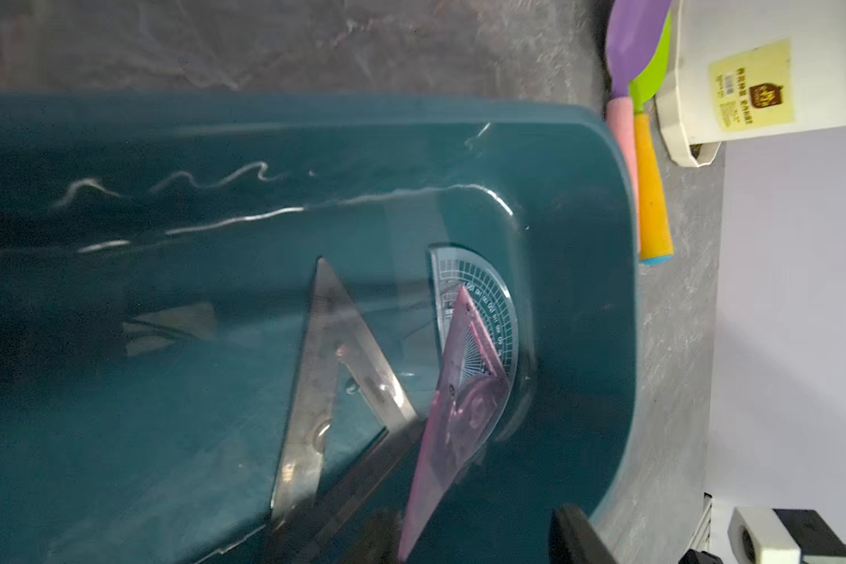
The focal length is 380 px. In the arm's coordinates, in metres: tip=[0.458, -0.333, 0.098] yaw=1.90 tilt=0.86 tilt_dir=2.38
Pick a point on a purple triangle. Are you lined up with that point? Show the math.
Purple triangle: at (462, 425)
Where the gripper would land if lowered vertically: (332, 438)
Offset right in the picture ≈ 0.069 m
Offset up in the picture ≈ -0.014 m, ignoring height (the point only appears above the landing spot because of the viewpoint)
Picture right, in the arm's axes = (cos(yaw), sin(yaw)) = (cos(1.90), sin(1.90)) = (-0.323, 0.946)
Picture up, in the arm's axes = (-sin(yaw), cos(yaw)) = (-0.946, -0.323)
Move = offset right × picture right + offset up × picture up = 0.069 × (-0.323, 0.946) + (-0.014) × (-0.946, -0.323) = (-0.009, 0.070) m
Goal = tip + move = (0.458, -0.333) + (-0.009, 0.070) = (0.449, -0.263) m
Distance to move = √((-0.009)² + 0.070²) = 0.071 m
Lined up (within 0.02 m)? 0.071 ≥ 0.02, so no
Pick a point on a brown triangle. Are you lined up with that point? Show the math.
Brown triangle: at (320, 400)
Where the gripper would land if lowered vertically: (332, 438)
Offset right in the picture ≈ -0.004 m
Offset up in the picture ≈ 0.015 m
Picture right, in the arm's axes = (cos(yaw), sin(yaw)) = (cos(1.90), sin(1.90)) = (-0.323, 0.946)
Picture up, in the arm's axes = (-sin(yaw), cos(yaw)) = (-0.946, -0.323)
Move = offset right × picture right + offset up × picture up = -0.004 × (-0.323, 0.946) + 0.015 × (-0.946, -0.323) = (-0.013, -0.009) m
Goal = tip + move = (0.458, -0.333) + (-0.013, -0.009) = (0.445, -0.342) m
Distance to move = √((-0.013)² + (-0.009)²) = 0.016 m
Lined up (within 0.02 m)? 0.016 < 0.02, so yes
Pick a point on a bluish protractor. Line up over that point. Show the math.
Bluish protractor: at (493, 295)
Where the gripper would land if lowered vertically: (332, 438)
Offset right in the picture ≈ 0.089 m
Offset up in the picture ≈ 0.047 m
Picture right, in the arm's axes = (cos(yaw), sin(yaw)) = (cos(1.90), sin(1.90)) = (-0.323, 0.946)
Picture up, in the arm's axes = (-sin(yaw), cos(yaw)) = (-0.946, -0.323)
Move = offset right × picture right + offset up × picture up = 0.089 × (-0.323, 0.946) + 0.047 × (-0.946, -0.323) = (-0.073, 0.069) m
Goal = tip + move = (0.458, -0.333) + (-0.073, 0.069) = (0.385, -0.264) m
Distance to move = √((-0.073)² + 0.069²) = 0.100 m
Lined up before moving (within 0.02 m)? 0.100 ≥ 0.02, so no
